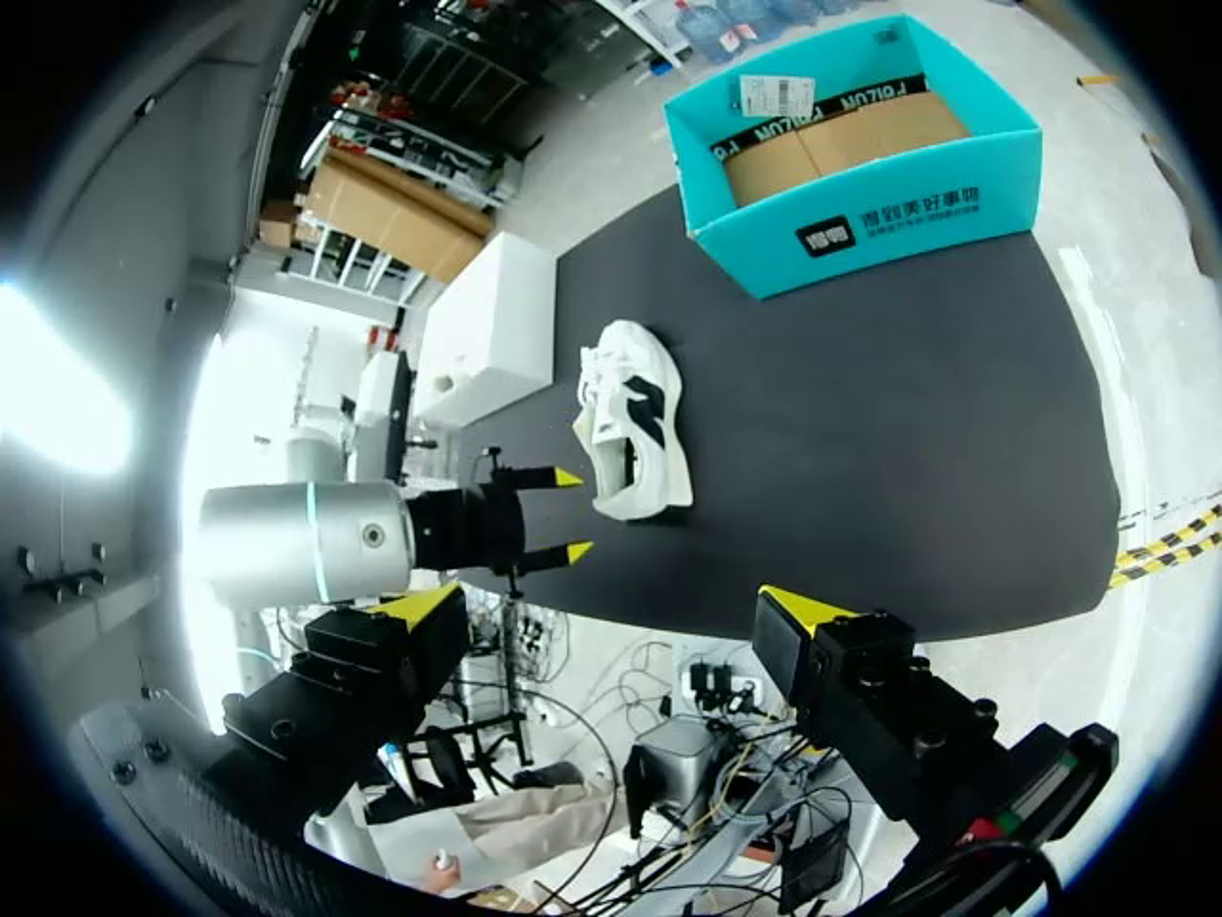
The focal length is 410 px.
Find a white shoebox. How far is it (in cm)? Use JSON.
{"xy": [489, 329], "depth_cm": 64.8}
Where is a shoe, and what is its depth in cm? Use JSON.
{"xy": [631, 386], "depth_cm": 49.6}
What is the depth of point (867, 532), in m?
0.345
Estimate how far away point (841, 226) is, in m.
0.309
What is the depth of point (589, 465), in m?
0.640
